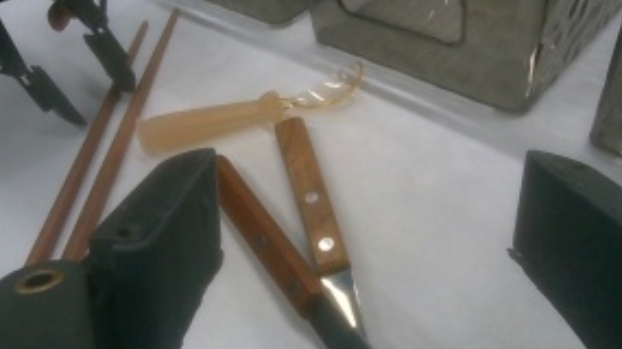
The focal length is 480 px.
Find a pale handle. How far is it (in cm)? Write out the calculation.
Location: (169, 131)
Edges: (138, 139), (283, 107)
Apparent size = √((283 - 138)² + (139 - 107)²) = 148 px
Actual size ≈ 8.2 cm
Depth = focal length · actual size / apparent size = 480 · 8.2 / 148 = 26.6 cm
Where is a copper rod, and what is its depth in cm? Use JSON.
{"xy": [44, 247], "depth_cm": 22.4}
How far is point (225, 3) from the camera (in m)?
0.372
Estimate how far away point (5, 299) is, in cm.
6.1
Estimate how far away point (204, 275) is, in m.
0.090
